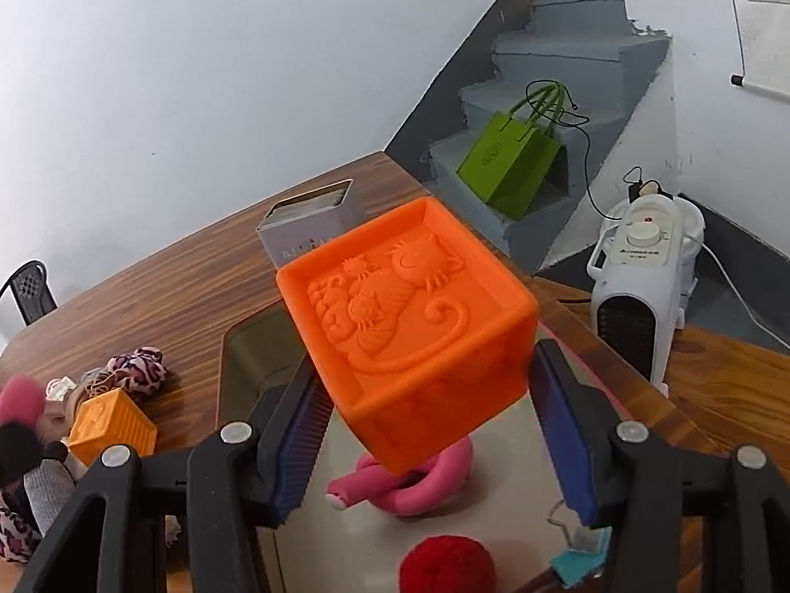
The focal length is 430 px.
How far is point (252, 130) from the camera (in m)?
1.738
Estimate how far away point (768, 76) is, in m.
0.730
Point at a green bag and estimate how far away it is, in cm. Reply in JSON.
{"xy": [505, 166], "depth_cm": 111.9}
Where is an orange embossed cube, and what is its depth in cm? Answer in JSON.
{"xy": [415, 327], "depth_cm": 9.9}
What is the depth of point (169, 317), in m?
0.456
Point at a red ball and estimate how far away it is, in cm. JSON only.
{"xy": [447, 580], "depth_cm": 12.1}
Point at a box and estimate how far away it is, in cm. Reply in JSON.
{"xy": [299, 223], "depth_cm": 43.6}
